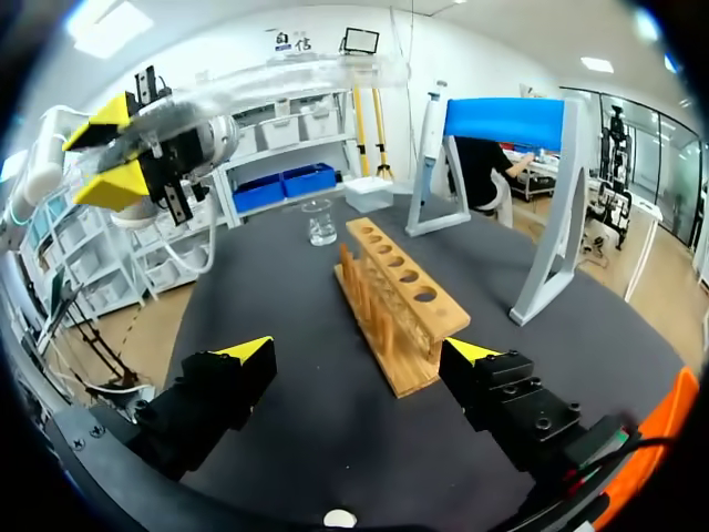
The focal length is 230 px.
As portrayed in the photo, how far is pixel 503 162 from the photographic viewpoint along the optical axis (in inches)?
53.28

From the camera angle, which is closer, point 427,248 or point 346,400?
point 346,400

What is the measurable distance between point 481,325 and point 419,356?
0.095m

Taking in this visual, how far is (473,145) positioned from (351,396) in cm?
164.6

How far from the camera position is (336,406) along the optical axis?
195 mm

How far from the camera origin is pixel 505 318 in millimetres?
248

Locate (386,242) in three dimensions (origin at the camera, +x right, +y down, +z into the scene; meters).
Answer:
(0.032, -0.020, 0.282)

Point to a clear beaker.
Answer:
(319, 222)

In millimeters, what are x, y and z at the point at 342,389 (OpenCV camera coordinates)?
(-17, 133, 211)

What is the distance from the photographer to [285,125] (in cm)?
145.9

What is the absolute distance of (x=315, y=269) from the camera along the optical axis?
41.1 cm

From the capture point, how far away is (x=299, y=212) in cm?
70.5

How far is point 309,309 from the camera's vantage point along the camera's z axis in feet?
1.063

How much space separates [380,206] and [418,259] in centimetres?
28.0

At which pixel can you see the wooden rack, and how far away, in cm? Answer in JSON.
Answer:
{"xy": [404, 300], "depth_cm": 19.7}

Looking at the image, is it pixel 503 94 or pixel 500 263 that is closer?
pixel 500 263

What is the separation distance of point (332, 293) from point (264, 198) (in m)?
1.599

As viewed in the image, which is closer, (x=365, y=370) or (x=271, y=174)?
(x=365, y=370)

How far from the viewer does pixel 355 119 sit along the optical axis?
159.0 cm
